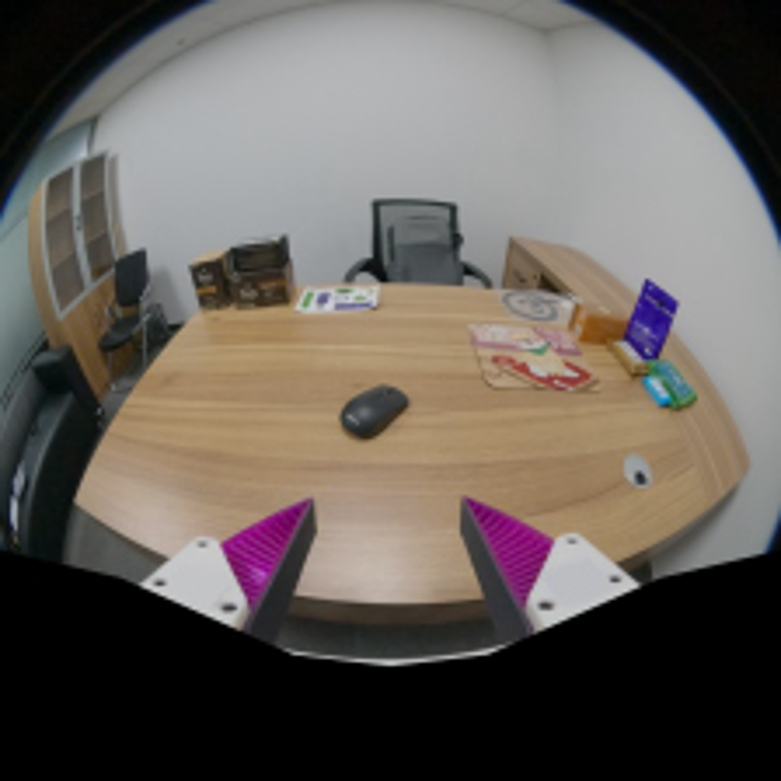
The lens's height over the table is 33.0 cm.
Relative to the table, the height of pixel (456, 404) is 0.0 cm.
